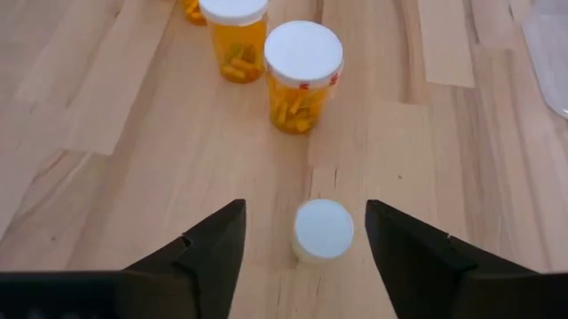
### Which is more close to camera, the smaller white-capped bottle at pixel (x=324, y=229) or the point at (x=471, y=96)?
the smaller white-capped bottle at pixel (x=324, y=229)

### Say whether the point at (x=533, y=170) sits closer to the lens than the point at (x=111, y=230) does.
no

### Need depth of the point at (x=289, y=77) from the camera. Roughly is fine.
~0.16 metres

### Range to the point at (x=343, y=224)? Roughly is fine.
~0.13 metres

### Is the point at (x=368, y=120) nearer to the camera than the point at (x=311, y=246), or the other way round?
the point at (x=311, y=246)

